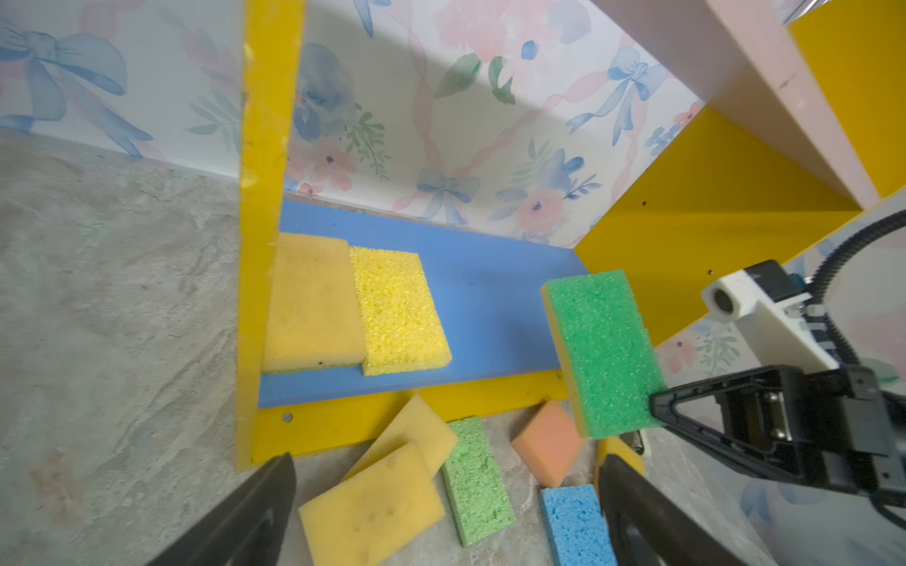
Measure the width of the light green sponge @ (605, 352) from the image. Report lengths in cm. 7.5
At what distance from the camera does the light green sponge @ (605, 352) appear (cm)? 25.3
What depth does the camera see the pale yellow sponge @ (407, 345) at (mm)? 265
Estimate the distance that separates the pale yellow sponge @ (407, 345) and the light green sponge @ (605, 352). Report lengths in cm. 16.0
